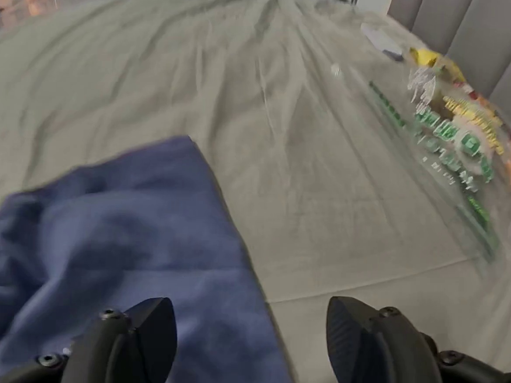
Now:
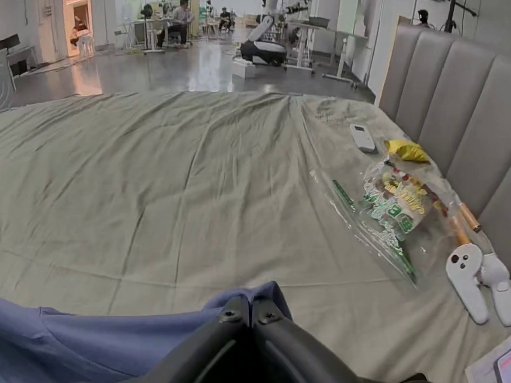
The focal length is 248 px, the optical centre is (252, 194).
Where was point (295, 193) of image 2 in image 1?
[306, 99]
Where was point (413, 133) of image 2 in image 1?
[439, 48]
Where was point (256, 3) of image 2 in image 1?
out of view
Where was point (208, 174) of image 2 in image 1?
[154, 75]
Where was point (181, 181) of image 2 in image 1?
[108, 90]
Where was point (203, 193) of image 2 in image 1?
[142, 105]
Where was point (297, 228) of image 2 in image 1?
[319, 162]
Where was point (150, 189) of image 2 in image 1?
[58, 110]
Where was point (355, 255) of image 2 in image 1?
[420, 216]
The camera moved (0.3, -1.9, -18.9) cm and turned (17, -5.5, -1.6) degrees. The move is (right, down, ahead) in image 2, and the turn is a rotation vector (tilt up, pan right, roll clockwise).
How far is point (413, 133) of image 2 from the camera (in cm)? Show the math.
Match in image 1: (439, 48)
Lens distortion: too large to triangulate
Depth by eye: about 63.8 cm
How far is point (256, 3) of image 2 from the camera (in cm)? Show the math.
Match in image 1: out of view, so can't triangulate
Depth by eye: about 530.3 cm
